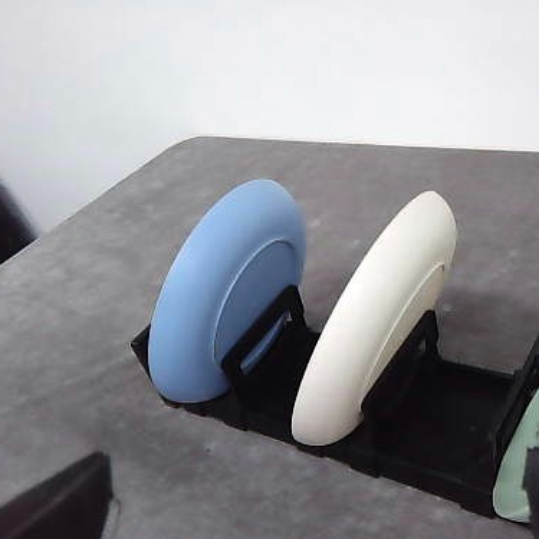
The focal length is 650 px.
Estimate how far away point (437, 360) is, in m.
0.532
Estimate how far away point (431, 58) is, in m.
0.784
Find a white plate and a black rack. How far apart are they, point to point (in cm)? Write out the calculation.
White plate: pixel (397, 280), depth: about 37.3 cm
Black rack: pixel (441, 418), depth: about 50.3 cm
Gap across the image: about 11.2 cm
Depth gap = 50.3 - 37.3 = 13.0 cm
Distance = sqrt(gap across the image^2 + depth gap^2) = sqrt(11.2^2 + 13.0^2) = 17.2 cm
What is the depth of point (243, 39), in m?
0.925
